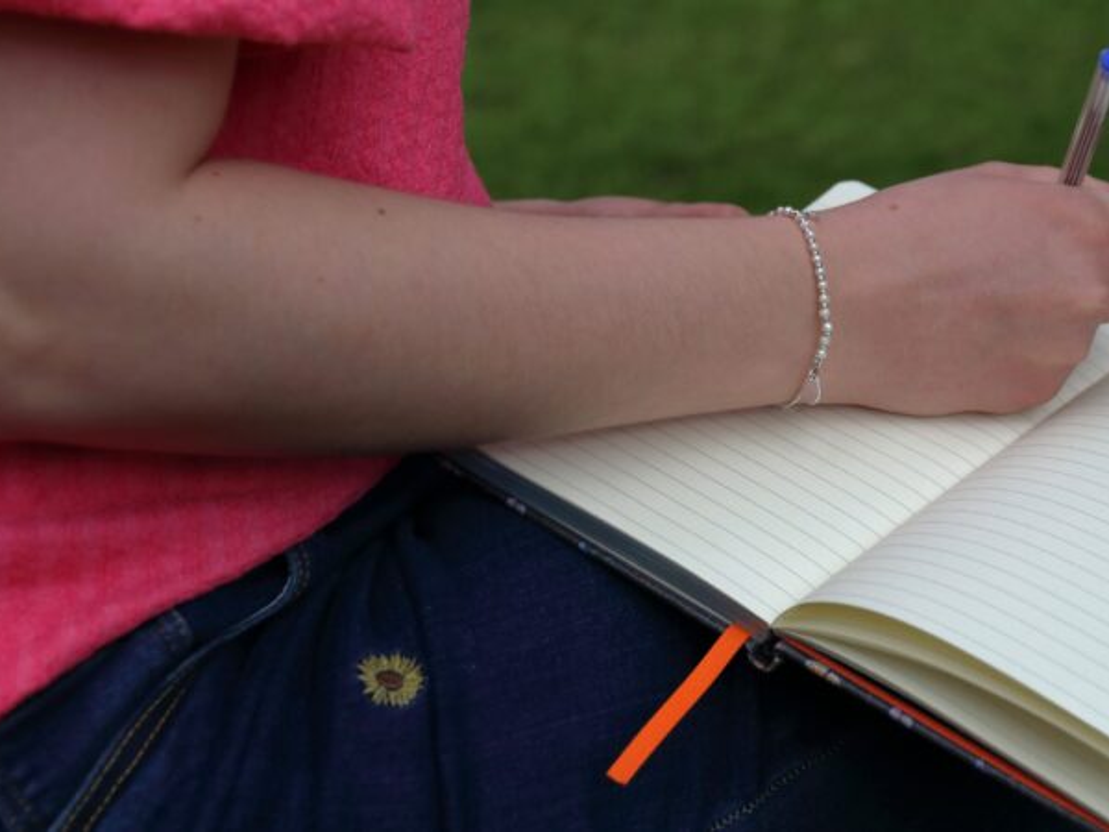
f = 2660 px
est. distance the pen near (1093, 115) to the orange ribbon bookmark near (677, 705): 22.6 cm
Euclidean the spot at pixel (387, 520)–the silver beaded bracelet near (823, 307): 14.1 cm
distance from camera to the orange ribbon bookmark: 73.1 cm
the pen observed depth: 80.8 cm
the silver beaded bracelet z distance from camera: 76.9 cm
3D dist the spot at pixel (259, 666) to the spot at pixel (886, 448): 20.0 cm
